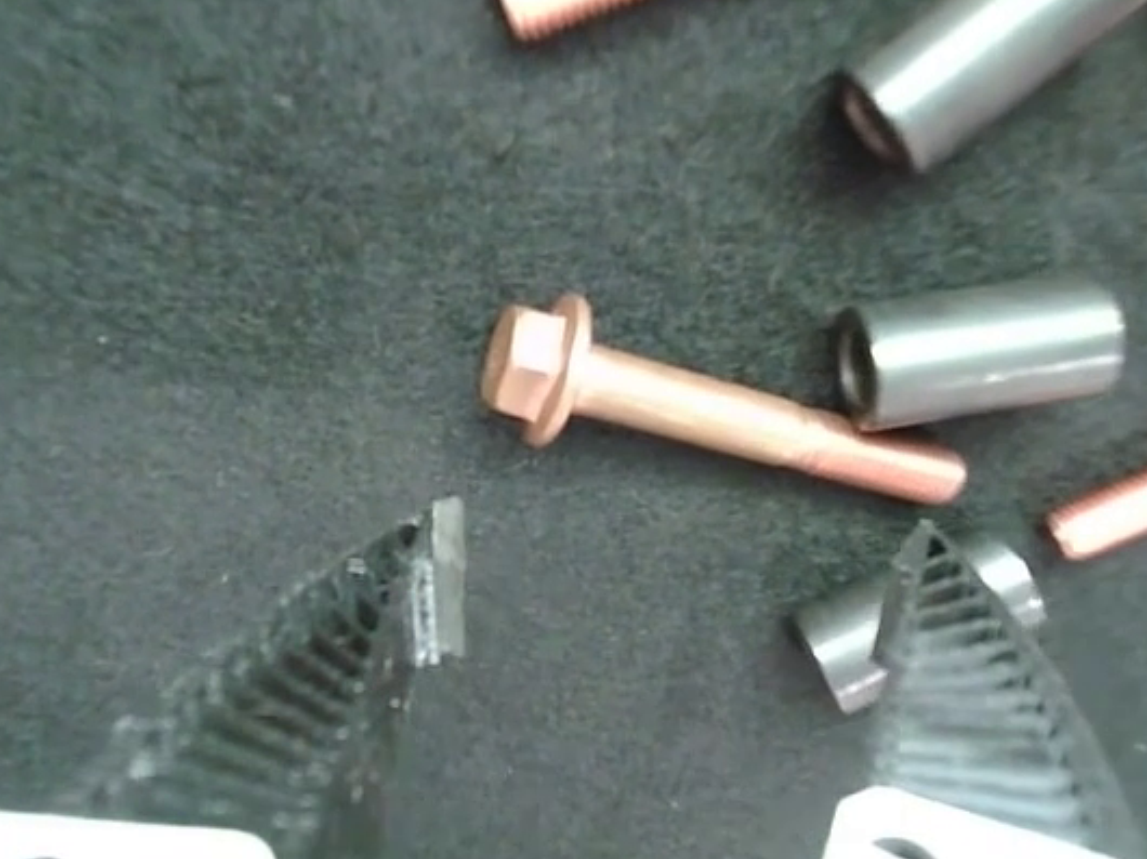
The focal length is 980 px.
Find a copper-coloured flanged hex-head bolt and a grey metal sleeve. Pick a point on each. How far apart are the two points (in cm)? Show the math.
Copper-coloured flanged hex-head bolt: pixel (546, 375), depth ≈ 12.5 cm
Grey metal sleeve: pixel (1026, 342), depth ≈ 12.6 cm
Offset across the image ≈ 6.1 cm
Depth offset = 12.6 − 12.5 = 0.1 cm
Distance = √(offset across the image² + depth offset²) = √(6.1² + 0.1²) = 6.1 cm
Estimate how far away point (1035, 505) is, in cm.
15.1
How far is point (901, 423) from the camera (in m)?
0.13
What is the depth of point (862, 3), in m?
0.12
